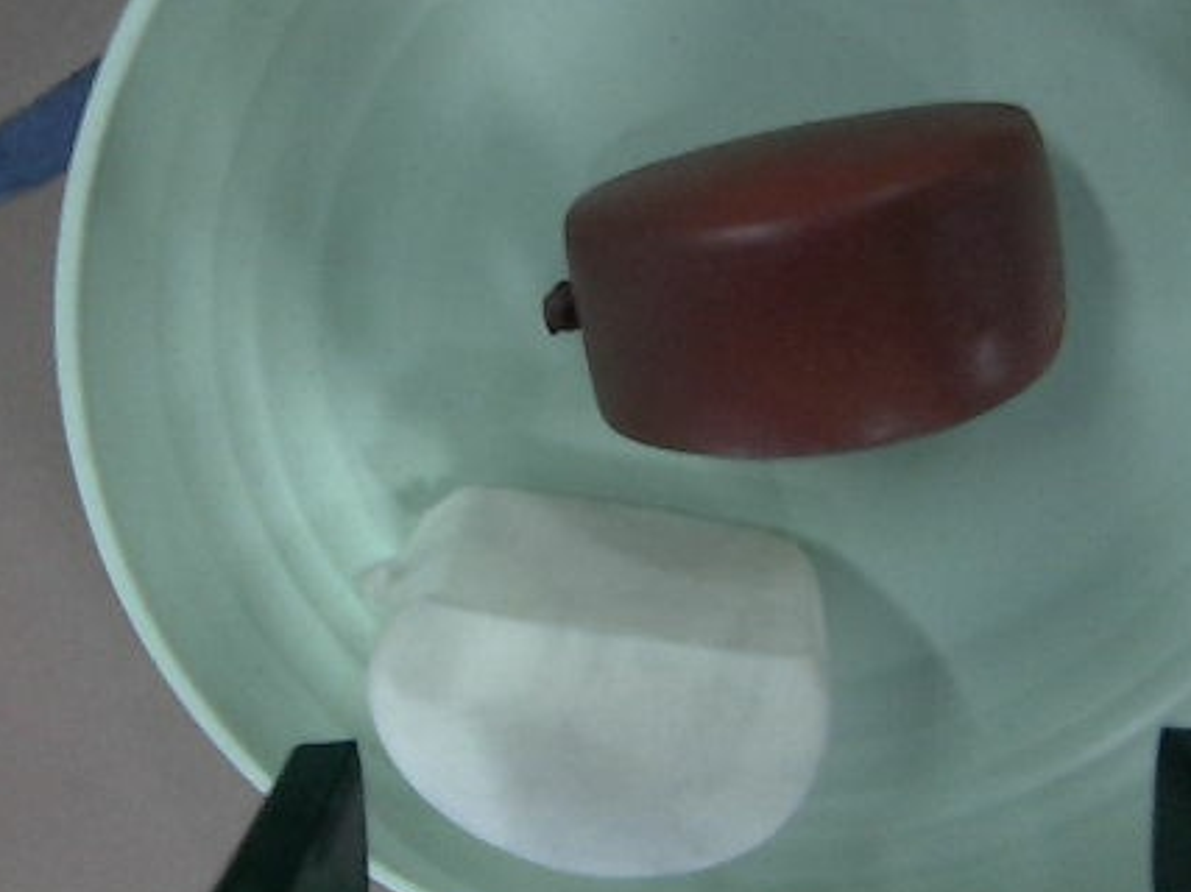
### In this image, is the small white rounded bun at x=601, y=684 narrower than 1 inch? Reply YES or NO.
NO

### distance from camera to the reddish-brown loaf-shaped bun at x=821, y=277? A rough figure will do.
around 6 inches

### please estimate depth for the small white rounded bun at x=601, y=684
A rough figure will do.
around 7 inches

